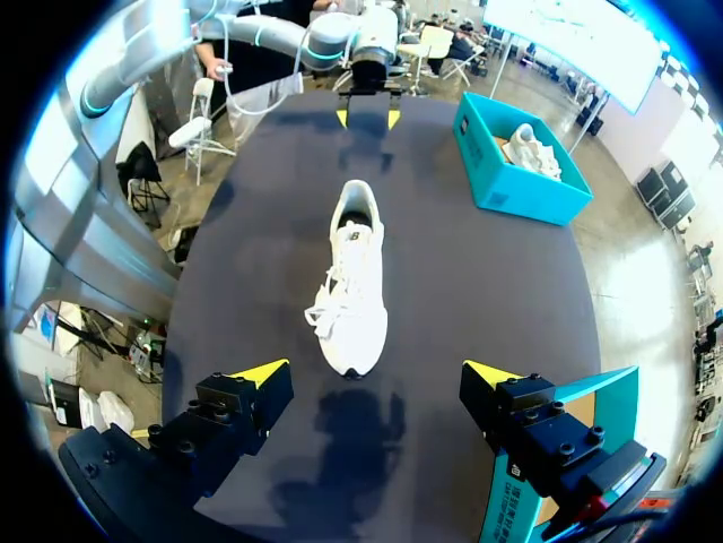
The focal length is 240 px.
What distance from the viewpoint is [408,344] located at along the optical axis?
371 mm

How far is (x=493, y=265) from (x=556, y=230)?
276 mm

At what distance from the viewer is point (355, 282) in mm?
313

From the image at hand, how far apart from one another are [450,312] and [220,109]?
334.9 cm

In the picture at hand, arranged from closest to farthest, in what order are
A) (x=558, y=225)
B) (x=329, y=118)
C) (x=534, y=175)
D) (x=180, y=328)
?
(x=180, y=328) < (x=534, y=175) < (x=558, y=225) < (x=329, y=118)

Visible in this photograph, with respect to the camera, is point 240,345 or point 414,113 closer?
point 240,345

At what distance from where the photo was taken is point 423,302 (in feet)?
1.31

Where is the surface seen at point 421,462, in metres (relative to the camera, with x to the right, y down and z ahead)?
(0.071, 0.293, 0.292)

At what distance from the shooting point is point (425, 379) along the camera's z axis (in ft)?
1.15

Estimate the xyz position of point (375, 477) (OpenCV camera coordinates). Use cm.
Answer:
(-0.3, 31.5, 27.8)

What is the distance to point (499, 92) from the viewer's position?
108.02 inches

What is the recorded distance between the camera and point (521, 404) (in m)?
0.06

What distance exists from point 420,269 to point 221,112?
10.818 feet

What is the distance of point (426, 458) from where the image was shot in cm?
29.4

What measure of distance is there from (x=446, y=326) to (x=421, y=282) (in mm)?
89

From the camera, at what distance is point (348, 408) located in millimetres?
324

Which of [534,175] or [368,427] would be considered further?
[534,175]

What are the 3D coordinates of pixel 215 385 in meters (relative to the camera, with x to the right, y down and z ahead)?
(-0.059, 0.039, 0.066)

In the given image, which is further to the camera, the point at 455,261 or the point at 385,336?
the point at 455,261

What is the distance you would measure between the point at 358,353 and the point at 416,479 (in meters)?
0.24

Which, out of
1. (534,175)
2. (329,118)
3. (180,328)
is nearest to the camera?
(180,328)

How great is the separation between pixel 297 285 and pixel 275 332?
0.09 m

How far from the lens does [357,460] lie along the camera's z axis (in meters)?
0.29
